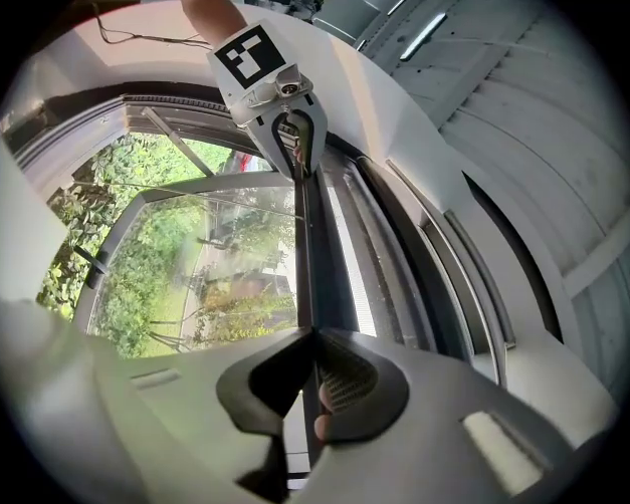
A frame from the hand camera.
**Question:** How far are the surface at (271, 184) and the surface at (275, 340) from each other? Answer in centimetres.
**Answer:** 47.1 centimetres

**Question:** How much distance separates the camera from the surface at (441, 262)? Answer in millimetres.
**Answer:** 671 millimetres

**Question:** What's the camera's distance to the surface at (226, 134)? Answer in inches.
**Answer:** 13.1 inches

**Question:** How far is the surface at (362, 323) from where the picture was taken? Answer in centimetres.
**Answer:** 25.4 centimetres

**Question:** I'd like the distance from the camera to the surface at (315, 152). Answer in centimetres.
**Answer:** 18.4 centimetres

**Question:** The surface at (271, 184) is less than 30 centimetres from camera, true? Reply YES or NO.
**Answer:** NO

